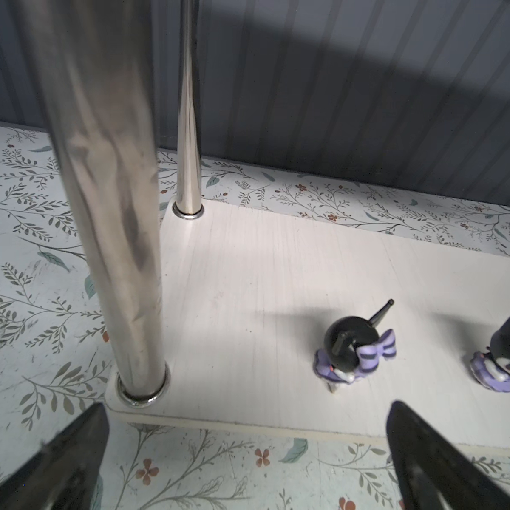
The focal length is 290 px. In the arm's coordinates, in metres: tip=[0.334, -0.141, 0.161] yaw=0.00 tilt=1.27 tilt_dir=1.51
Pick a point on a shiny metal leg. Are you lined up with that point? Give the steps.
Shiny metal leg: at (86, 39)
Spot straight below the gripper: (203, 499)
Error right in the picture ≈ -0.045 m
Error up in the picture ≈ 0.030 m
Picture right, in the arm's axes = (cos(yaw), sin(yaw)) = (cos(0.00), sin(0.00)) = (1.000, 0.000)
Picture up, in the arm's axes = (-sin(yaw), cos(yaw)) = (0.000, 1.000)
Move = error right · picture right + error up · picture up = -0.045 · (1.000, 0.000) + 0.030 · (0.000, 1.000) = (-0.045, 0.030) m
Goal = tip + move = (0.334, -0.141) + (-0.045, 0.030) = (0.289, -0.111) m
Length of the move = √((-0.045)² + 0.030²) = 0.054 m
Lined up (within 0.02 m)? 0.054 ≥ 0.02, so no
